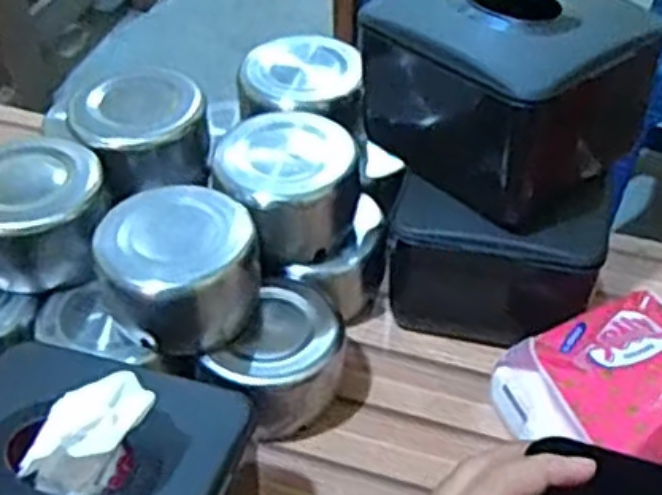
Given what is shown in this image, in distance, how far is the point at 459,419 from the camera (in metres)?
0.499

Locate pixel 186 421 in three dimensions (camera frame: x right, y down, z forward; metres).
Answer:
(-0.063, 0.076, 0.390)

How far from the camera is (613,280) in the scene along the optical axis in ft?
1.902

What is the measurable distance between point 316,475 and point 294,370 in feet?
0.189

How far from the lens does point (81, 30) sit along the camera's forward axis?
2.104 m

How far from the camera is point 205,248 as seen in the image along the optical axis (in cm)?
45.8

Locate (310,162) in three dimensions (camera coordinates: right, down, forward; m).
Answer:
(-0.011, -0.047, 0.515)

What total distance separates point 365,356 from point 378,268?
5.7 cm

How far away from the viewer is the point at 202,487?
0.370 meters

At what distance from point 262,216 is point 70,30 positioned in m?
1.696

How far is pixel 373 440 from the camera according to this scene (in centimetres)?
48.9

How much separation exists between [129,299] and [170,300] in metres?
0.023

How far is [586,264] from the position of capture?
0.470 metres

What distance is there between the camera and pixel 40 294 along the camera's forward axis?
497 mm

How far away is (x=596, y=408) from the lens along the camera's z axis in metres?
0.425

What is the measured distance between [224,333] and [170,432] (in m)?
0.093

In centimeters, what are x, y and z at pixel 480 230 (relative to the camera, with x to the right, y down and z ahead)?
(8.1, -0.8, 48.8)
